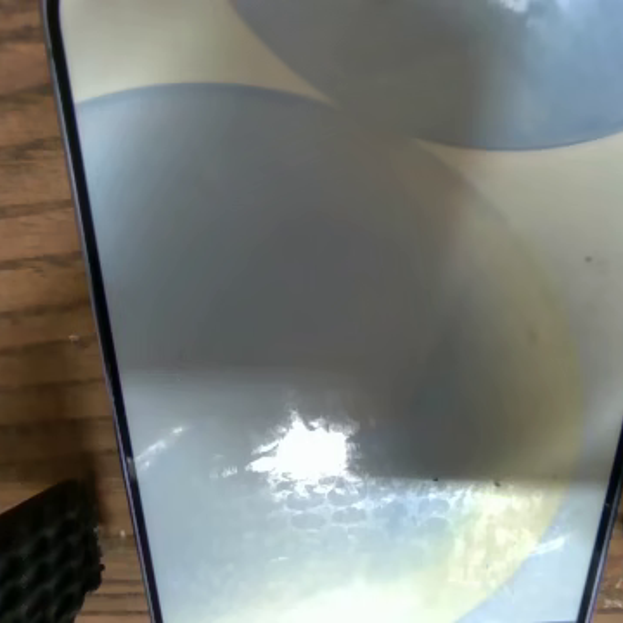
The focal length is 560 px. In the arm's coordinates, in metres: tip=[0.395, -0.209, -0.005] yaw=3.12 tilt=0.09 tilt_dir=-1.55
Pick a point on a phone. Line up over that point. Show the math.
Phone: pixel (385, 175)
Where the gripper would land: (343, 511)
Gap right in the image ≈ 0.005 m
Gap up in the image ≈ 0.056 m
Image right, in the arm's axes = (cos(yaw), sin(yaw)) = (cos(3.12), sin(3.12)) = (-1.000, 0.022)
Image up, in the arm's axes = (-sin(yaw), cos(yaw)) = (-0.022, -1.000)
Move = gap right * image right + gap up * image up = 0.005 * (-1.000, 0.022) + 0.056 * (-0.022, -1.000) = (-0.006, -0.056) m
Goal = tip + move = (0.395, -0.209) + (-0.006, -0.056) = (0.389, -0.265) m
Length of the move = sqrt((-0.006)^2 + (-0.056)^2) = 0.056 m
Lined up to begin with (within 0.02 m)? 0.056 >= 0.02, so no
